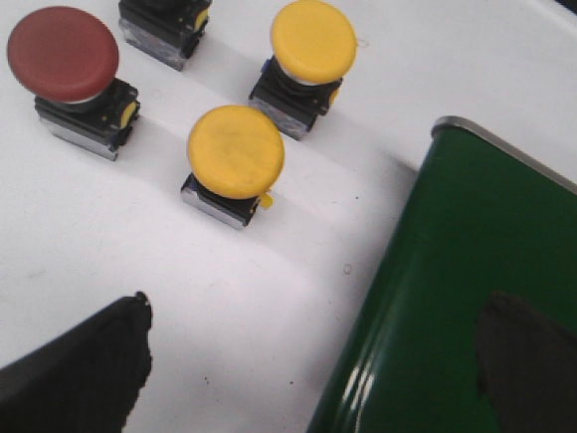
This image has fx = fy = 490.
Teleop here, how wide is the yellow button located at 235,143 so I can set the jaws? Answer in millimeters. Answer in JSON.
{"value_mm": 37}

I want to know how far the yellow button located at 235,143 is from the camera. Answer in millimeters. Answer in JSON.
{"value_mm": 191}

